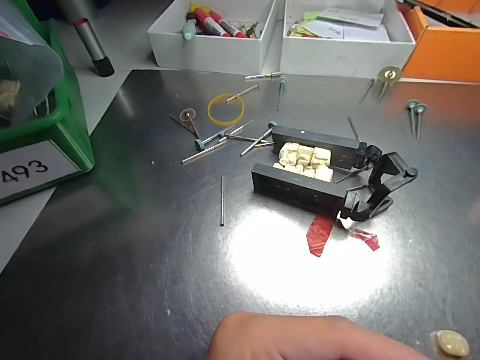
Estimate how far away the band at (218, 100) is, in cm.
24.8
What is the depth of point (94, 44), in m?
0.272
